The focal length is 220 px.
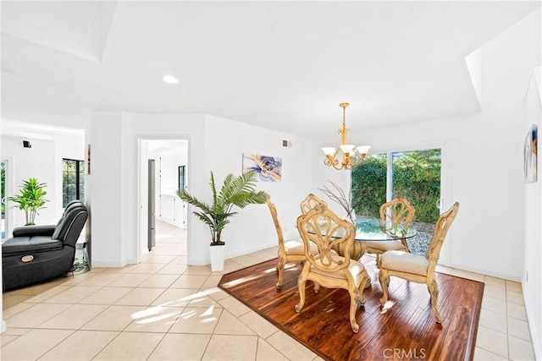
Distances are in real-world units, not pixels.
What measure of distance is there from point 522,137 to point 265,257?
397 cm

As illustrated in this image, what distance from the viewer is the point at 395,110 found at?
3.20 metres

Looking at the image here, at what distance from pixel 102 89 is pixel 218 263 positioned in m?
2.62

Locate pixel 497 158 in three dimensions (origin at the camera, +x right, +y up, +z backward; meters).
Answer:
(3.12, 0.30, -3.05)

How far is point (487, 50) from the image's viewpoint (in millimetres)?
2379

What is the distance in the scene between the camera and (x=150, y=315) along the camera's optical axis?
2117mm

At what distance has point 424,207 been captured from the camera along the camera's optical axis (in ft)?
12.4

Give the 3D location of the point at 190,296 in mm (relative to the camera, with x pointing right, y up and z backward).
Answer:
(-900, -1305, -2490)

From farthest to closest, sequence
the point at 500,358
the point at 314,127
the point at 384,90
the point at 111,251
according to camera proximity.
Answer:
the point at 314,127
the point at 111,251
the point at 384,90
the point at 500,358

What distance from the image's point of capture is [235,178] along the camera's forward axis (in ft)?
12.6

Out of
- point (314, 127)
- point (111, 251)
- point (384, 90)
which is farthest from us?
point (314, 127)

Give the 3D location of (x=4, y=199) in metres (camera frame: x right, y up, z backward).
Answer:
(-5.80, -0.42, -4.82)

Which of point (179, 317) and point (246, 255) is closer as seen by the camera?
point (179, 317)

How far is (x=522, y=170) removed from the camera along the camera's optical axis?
287cm

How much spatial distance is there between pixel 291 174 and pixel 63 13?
3993 mm

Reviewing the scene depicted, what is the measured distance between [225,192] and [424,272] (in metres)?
2.53

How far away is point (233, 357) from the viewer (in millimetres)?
1619

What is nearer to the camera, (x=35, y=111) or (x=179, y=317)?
(x=179, y=317)

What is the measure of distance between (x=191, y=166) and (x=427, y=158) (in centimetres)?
390

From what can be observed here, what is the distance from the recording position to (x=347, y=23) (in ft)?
4.82

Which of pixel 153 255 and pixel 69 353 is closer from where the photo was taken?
pixel 69 353

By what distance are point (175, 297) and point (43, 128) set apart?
16.0 ft

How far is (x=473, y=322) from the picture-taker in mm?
2027
